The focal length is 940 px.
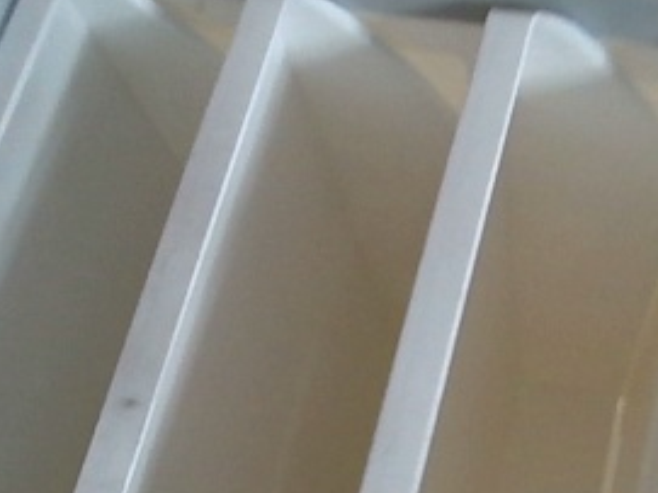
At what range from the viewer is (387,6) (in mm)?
260

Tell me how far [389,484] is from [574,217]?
14.8cm

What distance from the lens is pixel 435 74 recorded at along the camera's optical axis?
0.890ft

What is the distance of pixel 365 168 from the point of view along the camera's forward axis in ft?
1.011

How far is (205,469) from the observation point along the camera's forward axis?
25.0 centimetres

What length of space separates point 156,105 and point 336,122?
7.0 cm

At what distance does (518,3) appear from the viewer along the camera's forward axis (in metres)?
0.245

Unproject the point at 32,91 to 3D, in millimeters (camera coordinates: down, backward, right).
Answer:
(-42, -273, -81)

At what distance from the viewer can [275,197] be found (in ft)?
0.877

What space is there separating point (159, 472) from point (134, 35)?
137 millimetres

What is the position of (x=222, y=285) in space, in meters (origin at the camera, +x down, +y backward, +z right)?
(0.010, -0.244, -0.027)

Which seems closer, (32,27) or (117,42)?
(32,27)

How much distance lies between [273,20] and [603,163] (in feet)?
0.340

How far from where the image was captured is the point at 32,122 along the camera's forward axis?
0.899ft

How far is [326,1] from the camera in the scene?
0.265m

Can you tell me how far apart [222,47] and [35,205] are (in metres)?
0.071

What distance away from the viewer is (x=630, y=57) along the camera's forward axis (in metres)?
0.244

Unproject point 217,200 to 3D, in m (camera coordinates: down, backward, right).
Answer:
(-0.011, -0.239, -0.027)

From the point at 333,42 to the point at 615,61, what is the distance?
7.5 cm
